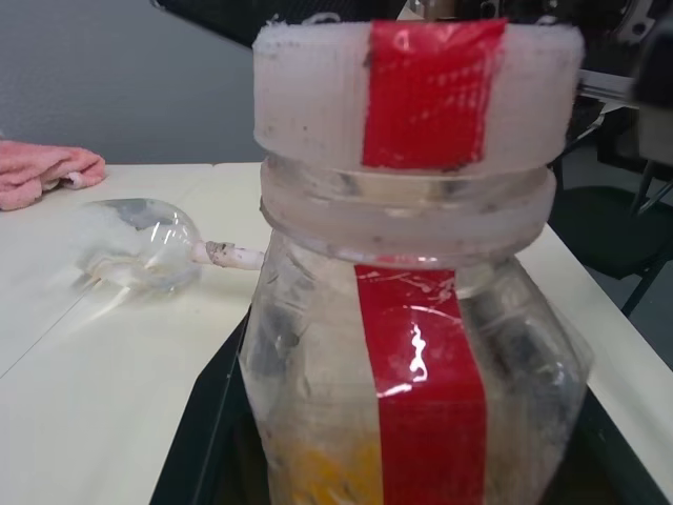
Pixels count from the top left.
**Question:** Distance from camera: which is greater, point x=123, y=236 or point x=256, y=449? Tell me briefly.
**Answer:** Of point x=123, y=236 and point x=256, y=449, the more remote from the camera is point x=123, y=236.

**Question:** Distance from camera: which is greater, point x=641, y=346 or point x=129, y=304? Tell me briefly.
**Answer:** Of point x=641, y=346 and point x=129, y=304, the more remote from the camera is point x=129, y=304.

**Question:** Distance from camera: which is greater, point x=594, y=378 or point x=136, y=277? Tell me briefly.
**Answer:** Of point x=594, y=378 and point x=136, y=277, the more remote from the camera is point x=136, y=277.

